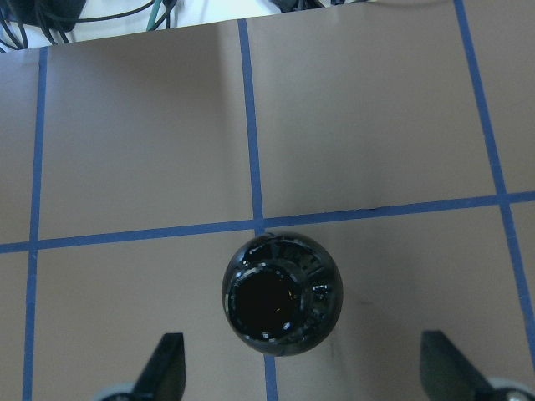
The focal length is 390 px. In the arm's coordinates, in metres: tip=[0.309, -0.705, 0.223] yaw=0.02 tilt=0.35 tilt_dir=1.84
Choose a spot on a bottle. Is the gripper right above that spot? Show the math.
Bottle: at (281, 288)
Where the gripper would land: (301, 330)
Error right in the image ~ -0.006 m
Error up in the image ~ 0.020 m
Image right, in the arm's axes = (cos(yaw), sin(yaw)) = (cos(0.02), sin(0.02)) = (1.000, 0.020)
Image up, in the arm's axes = (-sin(yaw), cos(yaw)) = (-0.020, 1.000)
Move = error right * image right + error up * image up = -0.006 * (1.000, 0.020) + 0.020 * (-0.020, 1.000) = (-0.006, 0.020) m
New position = tip + move = (0.309, -0.705) + (-0.006, 0.020) = (0.303, -0.685) m
Length of the move = sqrt((-0.006)**2 + 0.020**2) = 0.021 m
Lined up (within 0.02 m)? 0.021 >= 0.02, so no
